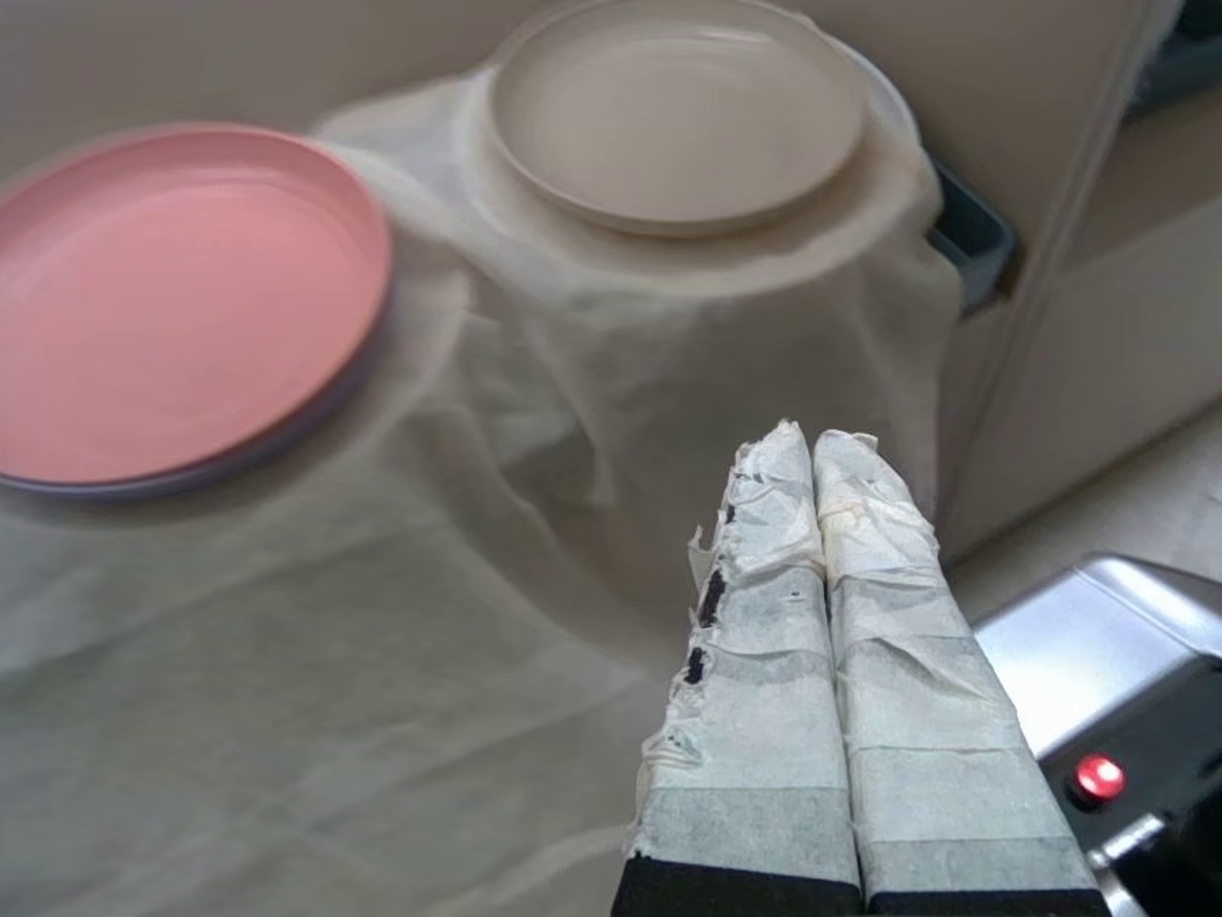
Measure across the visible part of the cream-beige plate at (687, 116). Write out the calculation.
Real size ≈ 19.9 cm
Edge pixels: (490, 116), (866, 116)
Apparent size = 866 − 490 = 376 px
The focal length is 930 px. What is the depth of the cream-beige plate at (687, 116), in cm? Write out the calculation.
Distance = focal length × real size / apparent size = 930 × 19.9 / 376 = 49.2 cm
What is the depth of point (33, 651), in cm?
34.1
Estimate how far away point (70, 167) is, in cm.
43.3
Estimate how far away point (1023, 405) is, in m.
0.678
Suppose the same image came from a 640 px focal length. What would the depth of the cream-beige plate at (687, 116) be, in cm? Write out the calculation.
Distance = focal length × real size / apparent size = 640 × 19.9 / 376 = 33.9 cm
